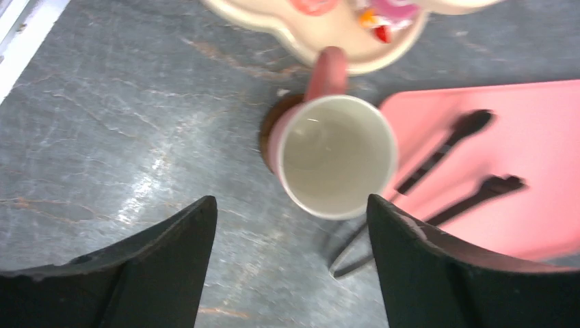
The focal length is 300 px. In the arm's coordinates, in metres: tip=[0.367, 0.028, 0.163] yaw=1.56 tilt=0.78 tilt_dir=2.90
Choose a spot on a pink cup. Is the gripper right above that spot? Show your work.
Pink cup: pixel (307, 143)
Going straight down, the gripper lands at: (259, 165)
Gap right in the image ~ 0.045 m
Gap up in the image ~ 0.021 m
Image right, in the arm's axes = (cos(yaw), sin(yaw)) = (cos(1.56), sin(1.56)) = (0.011, 1.000)
Image up, in the arm's axes = (-sin(yaw), cos(yaw)) = (-1.000, 0.011)
Move = gap right * image right + gap up * image up = 0.045 * (0.011, 1.000) + 0.021 * (-1.000, 0.011) = (-0.021, 0.045) m
Target = tip + move = (0.367, 0.028) + (-0.021, 0.045) = (0.346, 0.073) m
Distance to move = sqrt((-0.021)**2 + 0.045**2) = 0.050 m
Lined up (within 0.02 m)? 0.050 >= 0.02, so no
